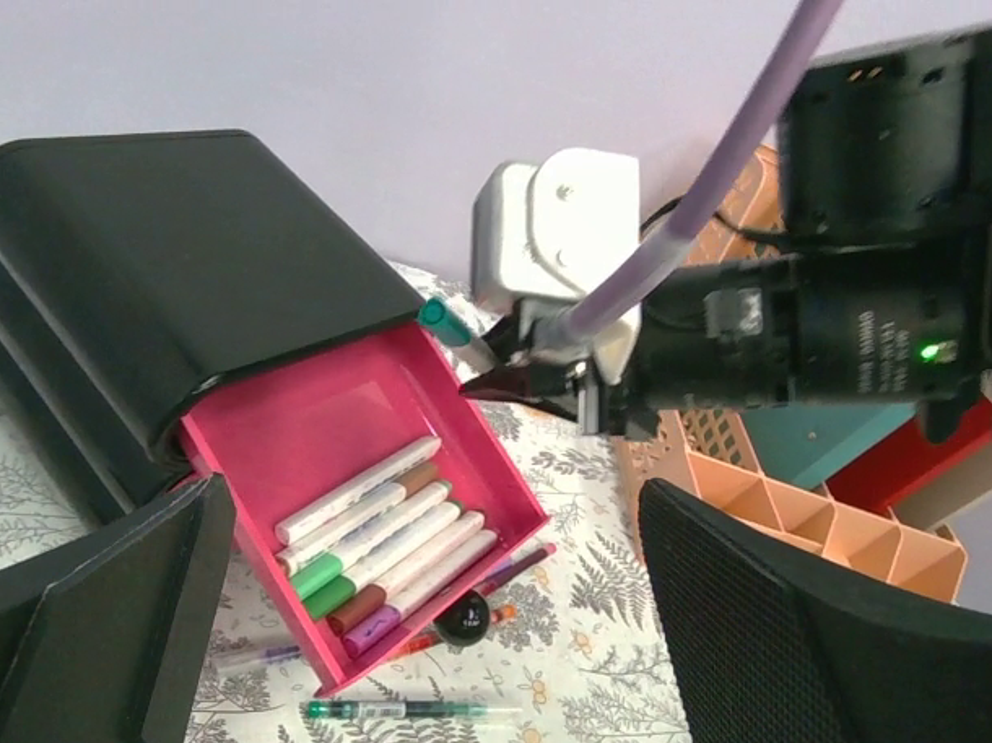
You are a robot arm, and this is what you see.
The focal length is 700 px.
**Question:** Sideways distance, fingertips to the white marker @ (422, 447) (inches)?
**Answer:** left by 0.4 inches

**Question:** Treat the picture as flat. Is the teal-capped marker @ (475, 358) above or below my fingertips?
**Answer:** above

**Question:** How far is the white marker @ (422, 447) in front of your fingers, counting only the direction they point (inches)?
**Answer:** 6.4 inches

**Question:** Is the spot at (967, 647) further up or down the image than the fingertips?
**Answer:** down

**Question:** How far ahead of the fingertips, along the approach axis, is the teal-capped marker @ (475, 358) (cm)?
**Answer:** 14.3 centimeters

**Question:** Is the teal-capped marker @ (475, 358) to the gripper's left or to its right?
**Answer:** right

